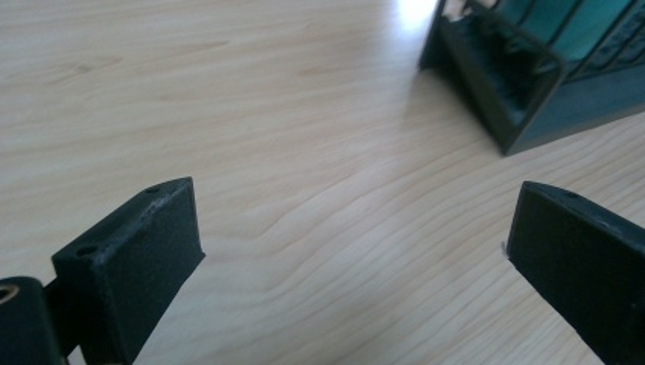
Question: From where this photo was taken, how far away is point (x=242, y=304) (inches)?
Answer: roughly 5.1 inches

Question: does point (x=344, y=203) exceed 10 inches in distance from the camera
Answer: no

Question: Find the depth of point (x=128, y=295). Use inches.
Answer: roughly 2.4 inches

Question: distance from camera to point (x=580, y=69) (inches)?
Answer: roughly 7.6 inches

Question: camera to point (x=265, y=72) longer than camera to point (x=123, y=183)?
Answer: yes

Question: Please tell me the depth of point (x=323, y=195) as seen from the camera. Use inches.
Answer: roughly 6.5 inches

